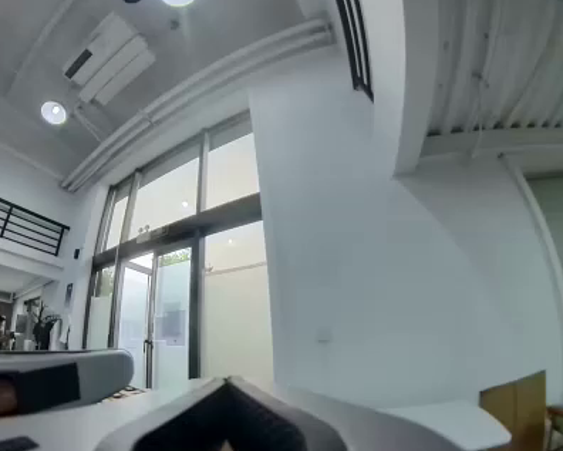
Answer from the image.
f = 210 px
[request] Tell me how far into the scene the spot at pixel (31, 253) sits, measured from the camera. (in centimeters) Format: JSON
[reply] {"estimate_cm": 244.5}
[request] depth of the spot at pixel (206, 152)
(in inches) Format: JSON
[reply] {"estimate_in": 122.7}
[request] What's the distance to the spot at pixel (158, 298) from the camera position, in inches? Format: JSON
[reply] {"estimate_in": 89.1}
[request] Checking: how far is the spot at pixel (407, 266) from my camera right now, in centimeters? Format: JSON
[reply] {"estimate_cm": 143.7}
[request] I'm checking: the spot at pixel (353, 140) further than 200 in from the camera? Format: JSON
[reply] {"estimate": false}
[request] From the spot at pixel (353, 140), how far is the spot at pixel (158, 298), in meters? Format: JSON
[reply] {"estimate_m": 2.773}
